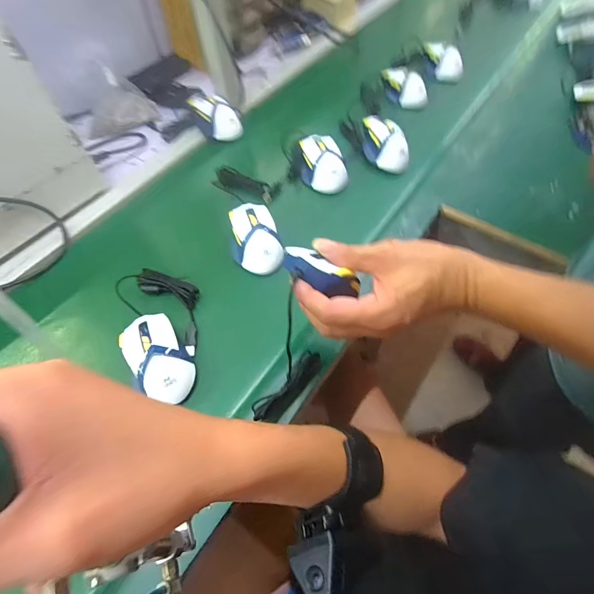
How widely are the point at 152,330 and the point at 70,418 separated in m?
0.315

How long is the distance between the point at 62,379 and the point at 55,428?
0.019 m

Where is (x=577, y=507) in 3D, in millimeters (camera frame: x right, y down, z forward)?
(200, 150, 243)

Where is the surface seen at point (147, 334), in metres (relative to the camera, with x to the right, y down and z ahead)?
(-0.185, 0.047, 0.422)

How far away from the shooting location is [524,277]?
25.3 cm

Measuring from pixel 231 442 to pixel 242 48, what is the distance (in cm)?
103.3

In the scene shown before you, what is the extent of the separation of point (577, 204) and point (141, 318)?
0.700 m

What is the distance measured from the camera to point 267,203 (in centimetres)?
59.3

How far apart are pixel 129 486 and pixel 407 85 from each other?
0.881 metres

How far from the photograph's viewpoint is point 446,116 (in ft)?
2.717

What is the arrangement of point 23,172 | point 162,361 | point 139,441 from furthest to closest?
1. point 23,172
2. point 162,361
3. point 139,441

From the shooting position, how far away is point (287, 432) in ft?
0.648

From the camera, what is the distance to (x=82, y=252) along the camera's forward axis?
0.584m

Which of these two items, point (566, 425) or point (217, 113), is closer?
point (566, 425)

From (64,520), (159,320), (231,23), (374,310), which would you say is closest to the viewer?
(64,520)

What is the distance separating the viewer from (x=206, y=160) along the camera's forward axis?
0.697 meters

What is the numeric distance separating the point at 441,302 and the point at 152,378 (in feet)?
1.051

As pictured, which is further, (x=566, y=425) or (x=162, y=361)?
(x=566, y=425)

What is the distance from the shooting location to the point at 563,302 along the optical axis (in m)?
0.237

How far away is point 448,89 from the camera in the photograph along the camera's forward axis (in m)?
0.827

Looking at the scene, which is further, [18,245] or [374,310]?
[18,245]

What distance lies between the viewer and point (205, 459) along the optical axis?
5.96 inches

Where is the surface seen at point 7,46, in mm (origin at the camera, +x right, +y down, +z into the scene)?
(-366, -316, 431)
